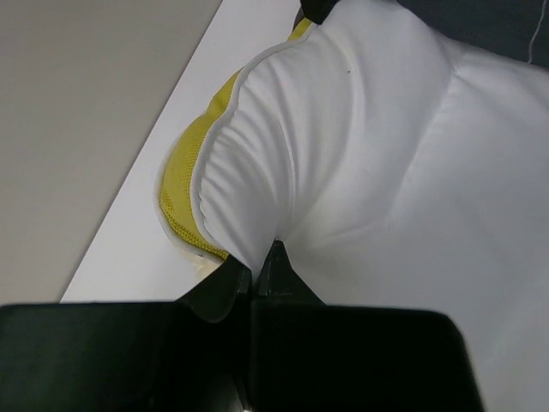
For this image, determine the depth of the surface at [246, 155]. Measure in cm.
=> Approximately 13.1 cm
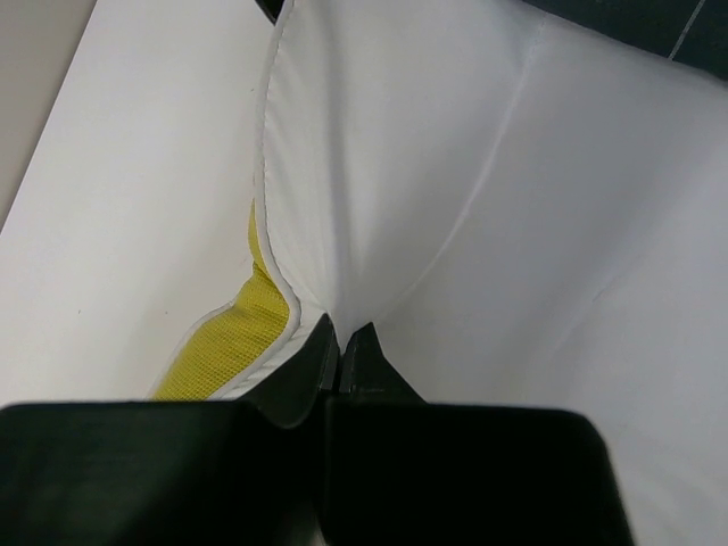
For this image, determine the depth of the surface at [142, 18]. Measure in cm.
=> Approximately 32.6 cm
